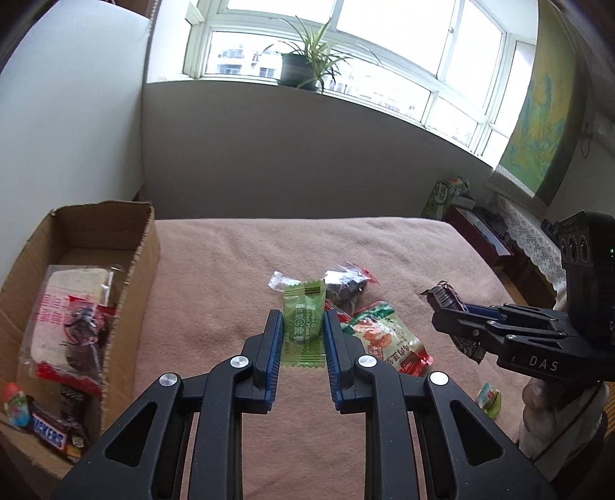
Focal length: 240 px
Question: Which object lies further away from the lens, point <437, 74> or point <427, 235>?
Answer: Looks like point <437, 74>.

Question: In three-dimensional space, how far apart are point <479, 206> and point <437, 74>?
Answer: Around 43.1 in, point to point.

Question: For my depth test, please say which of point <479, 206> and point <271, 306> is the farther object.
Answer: The farther one is point <479, 206>.

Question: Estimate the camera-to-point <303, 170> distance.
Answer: Roughly 28.3 in.

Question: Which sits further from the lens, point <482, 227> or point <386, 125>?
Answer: Point <482, 227> lies farther out.

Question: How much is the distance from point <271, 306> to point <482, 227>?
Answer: I get 38.2 in.

